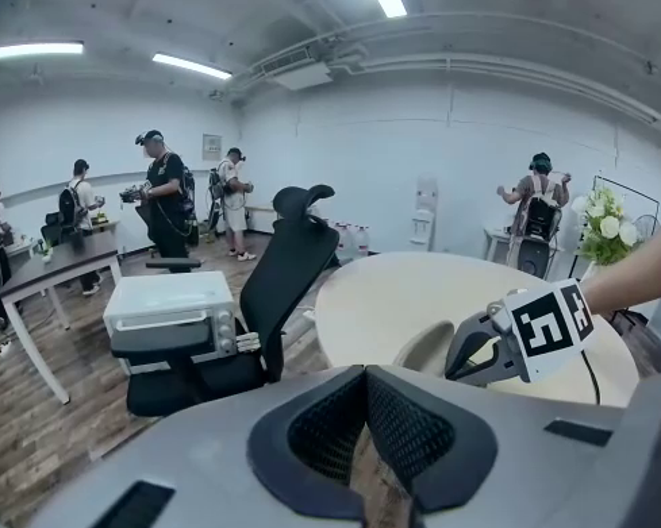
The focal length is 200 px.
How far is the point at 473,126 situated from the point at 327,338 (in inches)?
117.98

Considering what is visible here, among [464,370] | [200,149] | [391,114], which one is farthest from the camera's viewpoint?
[200,149]

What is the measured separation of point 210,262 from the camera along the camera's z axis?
9.059 ft

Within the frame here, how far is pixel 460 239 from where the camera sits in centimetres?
237.9

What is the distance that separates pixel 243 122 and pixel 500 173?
4.828 metres

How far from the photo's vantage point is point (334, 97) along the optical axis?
2.735 m

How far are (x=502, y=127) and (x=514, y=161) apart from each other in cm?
45.9

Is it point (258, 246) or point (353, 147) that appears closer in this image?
point (353, 147)

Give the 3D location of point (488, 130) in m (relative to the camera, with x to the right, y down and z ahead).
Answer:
(1.901, -1.702, 1.812)

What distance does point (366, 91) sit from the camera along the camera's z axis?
8.051 ft

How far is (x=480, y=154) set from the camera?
1958 mm

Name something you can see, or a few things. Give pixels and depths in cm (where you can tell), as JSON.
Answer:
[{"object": "case", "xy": [430, 347]}, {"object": "white oven", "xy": [173, 315], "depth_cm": 53.6}]

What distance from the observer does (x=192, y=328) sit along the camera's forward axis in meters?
0.445

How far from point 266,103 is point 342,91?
1695 mm

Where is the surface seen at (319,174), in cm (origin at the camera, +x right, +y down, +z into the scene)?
(-19.9, -146.7, 322.6)

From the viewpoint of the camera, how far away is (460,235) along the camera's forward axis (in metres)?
2.364

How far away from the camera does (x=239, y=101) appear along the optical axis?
362.2cm

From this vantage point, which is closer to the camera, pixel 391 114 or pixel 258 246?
pixel 391 114
